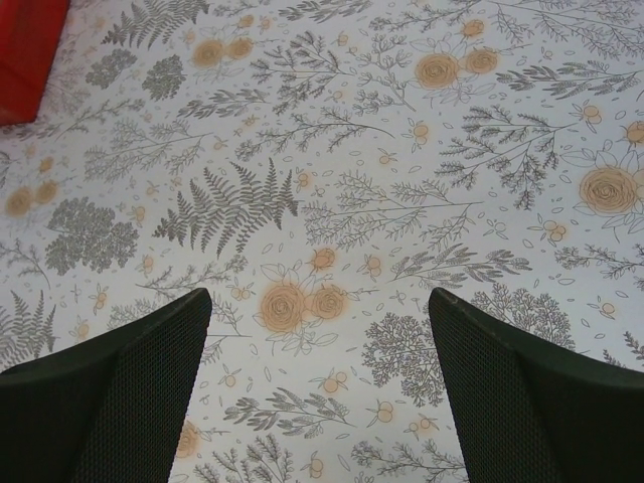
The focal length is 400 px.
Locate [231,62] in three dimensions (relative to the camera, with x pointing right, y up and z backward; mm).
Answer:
(-102, 206, -442)

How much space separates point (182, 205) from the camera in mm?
404

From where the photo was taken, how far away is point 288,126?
39.8 centimetres

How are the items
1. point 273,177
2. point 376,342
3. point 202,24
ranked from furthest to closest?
point 202,24 > point 273,177 > point 376,342

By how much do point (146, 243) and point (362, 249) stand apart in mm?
223

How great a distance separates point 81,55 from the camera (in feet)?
1.686

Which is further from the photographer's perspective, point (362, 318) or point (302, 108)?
point (302, 108)

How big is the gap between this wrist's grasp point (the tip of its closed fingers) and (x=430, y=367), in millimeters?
190

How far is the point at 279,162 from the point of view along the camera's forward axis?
1.275ft

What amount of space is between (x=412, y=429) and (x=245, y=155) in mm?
292

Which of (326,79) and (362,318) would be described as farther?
(326,79)

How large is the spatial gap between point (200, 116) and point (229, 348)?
0.253m

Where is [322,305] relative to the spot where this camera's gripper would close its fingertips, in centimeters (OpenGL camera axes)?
(0.1, -3.1, -18.8)

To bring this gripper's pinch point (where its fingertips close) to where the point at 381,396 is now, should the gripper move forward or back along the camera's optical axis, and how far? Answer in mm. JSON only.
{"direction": "forward", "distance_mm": 156}

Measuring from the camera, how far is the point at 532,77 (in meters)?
0.346

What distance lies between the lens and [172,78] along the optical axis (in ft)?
1.504

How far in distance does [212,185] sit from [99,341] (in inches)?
12.75

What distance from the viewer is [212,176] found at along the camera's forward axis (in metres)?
0.404

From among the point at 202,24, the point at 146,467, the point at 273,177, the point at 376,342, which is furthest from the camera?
the point at 202,24

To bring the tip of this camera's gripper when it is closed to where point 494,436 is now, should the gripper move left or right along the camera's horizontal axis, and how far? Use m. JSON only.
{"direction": "right", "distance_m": 0.042}

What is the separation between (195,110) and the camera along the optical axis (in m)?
0.436

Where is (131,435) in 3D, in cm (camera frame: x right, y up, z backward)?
(-4.3, -4.3, -8.9)

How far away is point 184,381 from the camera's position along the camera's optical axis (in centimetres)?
12.1

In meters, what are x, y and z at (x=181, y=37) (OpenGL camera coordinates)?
(-0.171, 0.252, -0.474)

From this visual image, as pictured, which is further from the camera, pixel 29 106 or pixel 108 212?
pixel 29 106

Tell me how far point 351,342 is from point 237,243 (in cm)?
14.2

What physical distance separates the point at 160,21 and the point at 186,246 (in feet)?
1.013
